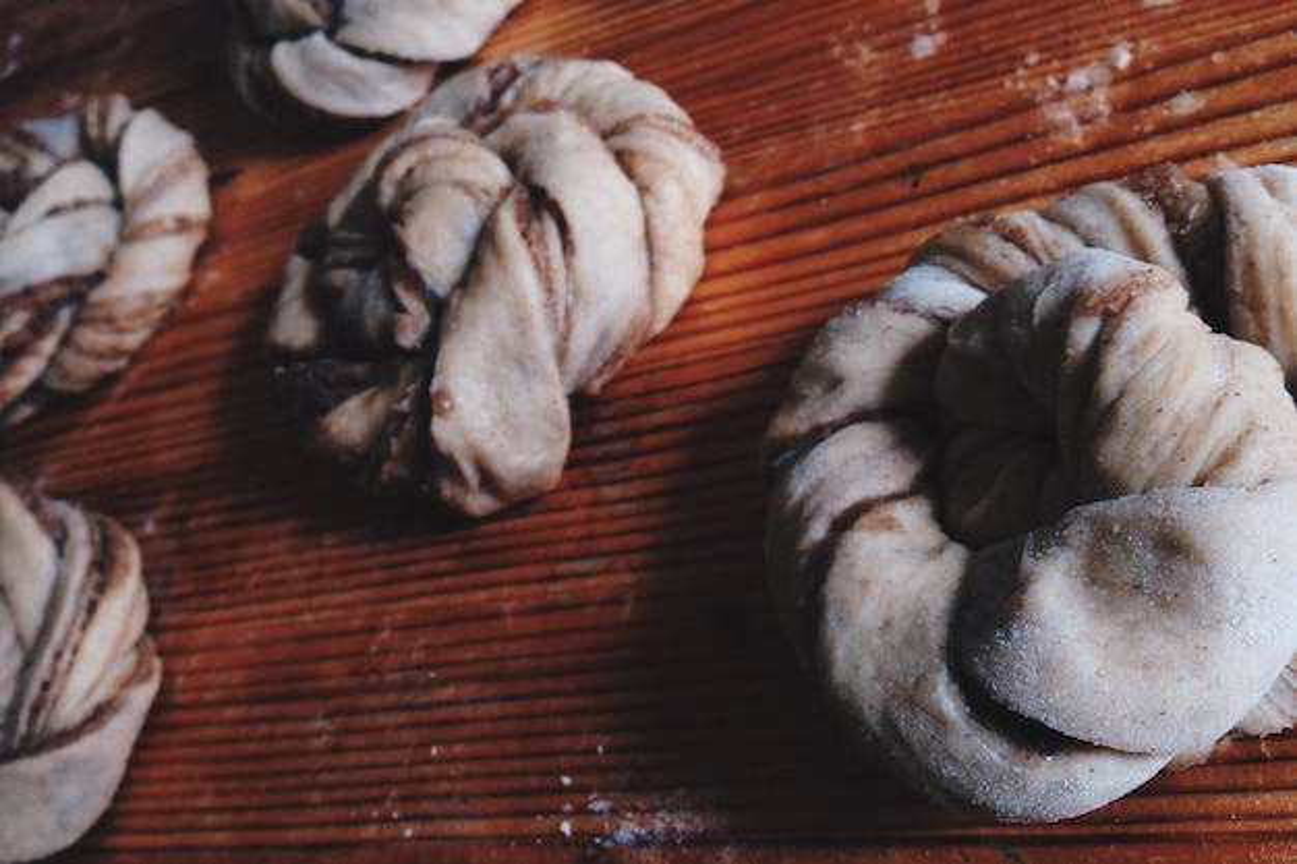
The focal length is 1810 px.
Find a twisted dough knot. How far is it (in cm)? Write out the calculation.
Pixel: (494, 276)
Edge pixels: (336, 454), (655, 90)
Size in the image = √((655 − 336)² + (454 − 90)²) = 484 px
Physical size ≈ 8.3 cm
Distance = focal length × physical size ÷ size in the image = 1810 × 8.3 ÷ 484 = 31.0 cm
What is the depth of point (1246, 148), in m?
0.287
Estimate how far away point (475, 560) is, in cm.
32.0
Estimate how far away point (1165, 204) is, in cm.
26.0
